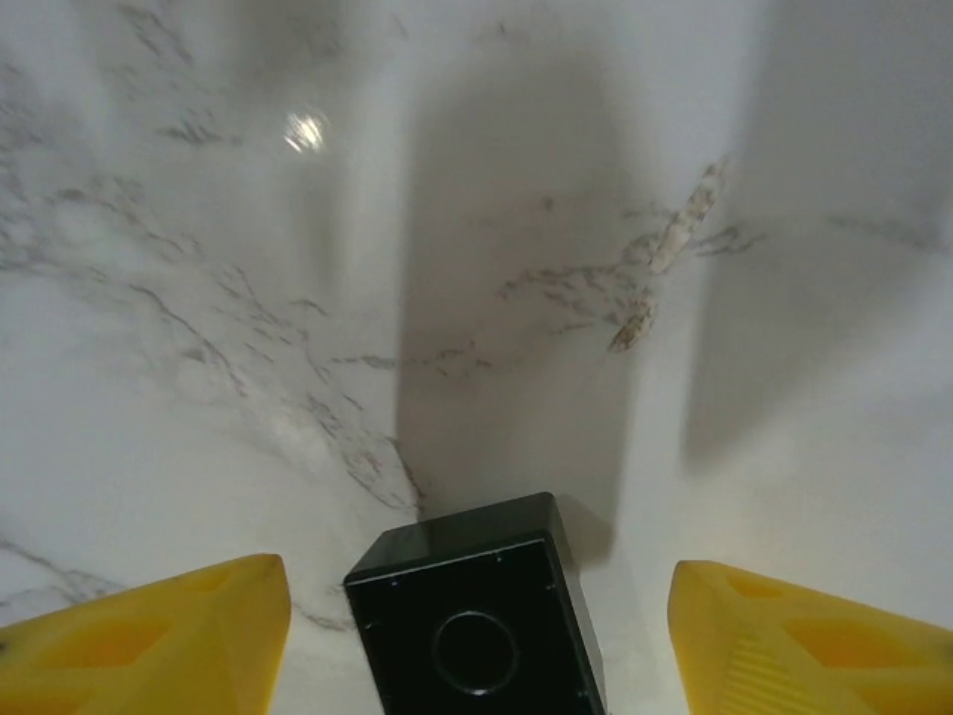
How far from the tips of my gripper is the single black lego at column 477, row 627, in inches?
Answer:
0.3 inches
